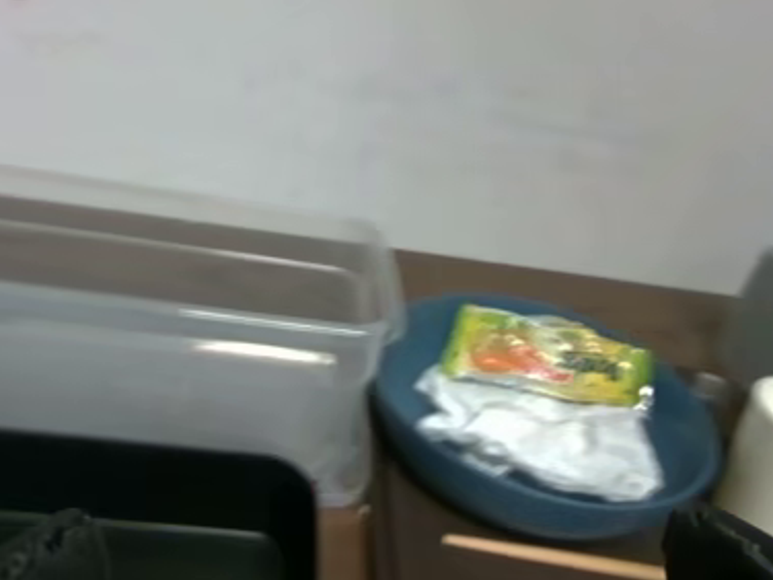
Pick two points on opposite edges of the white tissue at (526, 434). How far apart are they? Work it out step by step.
Actual size ~ 12.9 cm
Edge pixels: (432, 415), (656, 461)
Apparent size = sqrt((656 - 432)**2 + (461 - 415)**2) = 229 px
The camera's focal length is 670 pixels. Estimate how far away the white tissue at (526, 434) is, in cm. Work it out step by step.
Distance = focal length * actual size / apparent size = 670 * 12.9 / 229 = 37.7 cm
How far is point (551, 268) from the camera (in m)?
0.678
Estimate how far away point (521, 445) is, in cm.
38.2
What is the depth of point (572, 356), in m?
0.452
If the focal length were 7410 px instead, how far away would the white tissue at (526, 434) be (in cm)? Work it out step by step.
Distance = focal length * actual size / apparent size = 7410 * 12.9 / 229 = 417.4 cm
